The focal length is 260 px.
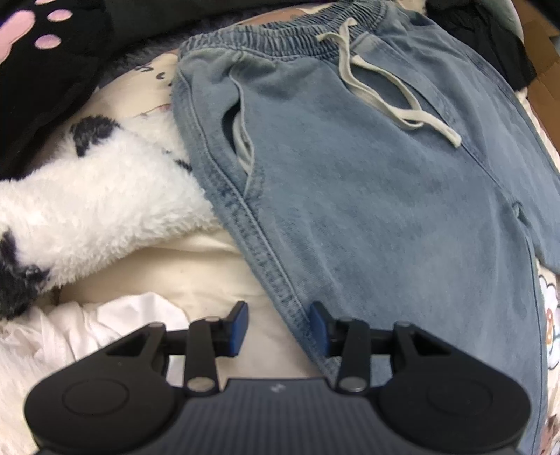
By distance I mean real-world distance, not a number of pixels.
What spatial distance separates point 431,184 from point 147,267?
9.30 inches

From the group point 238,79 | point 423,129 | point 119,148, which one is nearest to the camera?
point 119,148

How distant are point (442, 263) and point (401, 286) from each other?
0.049 metres

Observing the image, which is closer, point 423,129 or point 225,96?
point 225,96

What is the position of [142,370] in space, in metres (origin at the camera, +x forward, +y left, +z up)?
(0.058, 0.039, -0.036)

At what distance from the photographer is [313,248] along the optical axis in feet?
0.546

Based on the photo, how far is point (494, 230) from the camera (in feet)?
0.662

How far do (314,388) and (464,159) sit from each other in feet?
0.898

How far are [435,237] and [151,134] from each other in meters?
0.241

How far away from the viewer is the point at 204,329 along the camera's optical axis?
90 millimetres

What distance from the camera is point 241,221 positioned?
5.64 inches

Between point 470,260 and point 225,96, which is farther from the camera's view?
point 470,260

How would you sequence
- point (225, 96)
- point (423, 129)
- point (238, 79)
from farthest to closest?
point (423, 129) > point (238, 79) > point (225, 96)

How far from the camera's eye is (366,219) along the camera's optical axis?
0.185 m

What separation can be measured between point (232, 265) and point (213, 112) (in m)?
0.100

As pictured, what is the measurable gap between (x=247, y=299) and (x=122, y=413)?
0.387ft

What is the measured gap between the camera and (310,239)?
168mm

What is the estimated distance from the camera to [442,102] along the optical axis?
21.5 cm

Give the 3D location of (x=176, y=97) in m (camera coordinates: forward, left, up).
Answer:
(0.157, 0.079, 0.108)

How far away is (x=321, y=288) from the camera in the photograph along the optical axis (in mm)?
161

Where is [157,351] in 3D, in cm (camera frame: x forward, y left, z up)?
(7.3, 4.2, -3.7)

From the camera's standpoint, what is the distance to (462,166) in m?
0.211

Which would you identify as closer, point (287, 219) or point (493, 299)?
point (287, 219)
